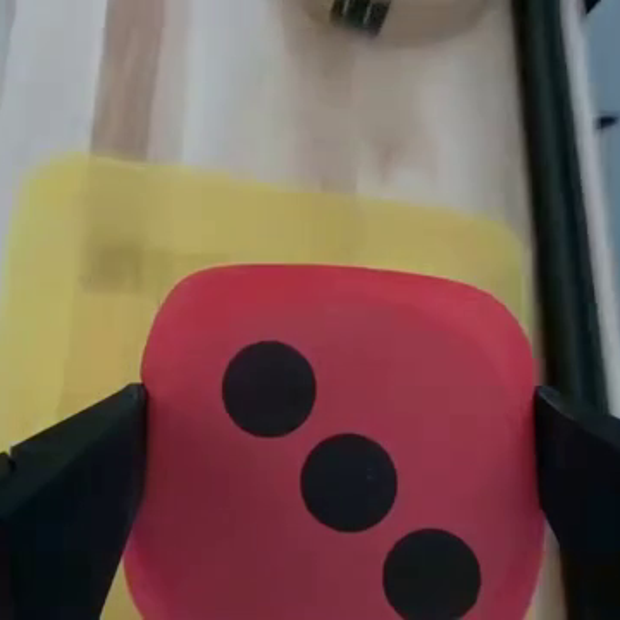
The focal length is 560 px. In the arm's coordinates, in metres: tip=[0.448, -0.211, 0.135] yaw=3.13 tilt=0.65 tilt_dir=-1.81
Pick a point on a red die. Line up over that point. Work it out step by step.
Red die: pixel (340, 498)
Going straight down, the gripper lands at: (341, 406)
Gap right in the picture ≈ -0.002 m
Gap up in the picture ≈ -0.017 m
Picture right, in the arm's axes = (cos(yaw), sin(yaw)) = (cos(3.13), sin(3.13)) = (-1.000, 0.012)
Picture up, in the arm's axes = (-sin(yaw), cos(yaw)) = (-0.012, -1.000)
Move = gap right * picture right + gap up * picture up = -0.002 * (-1.000, 0.012) + (-0.017) * (-0.012, -1.000) = (0.002, 0.017) m
Target = tip + move = (0.448, -0.211) + (0.002, 0.017) = (0.450, -0.194) m
Length of the move = sqrt(0.002^2 + 0.017^2) = 0.017 m
Lined up to begin with (within 0.02 m)? 0.017 < 0.02, so yes
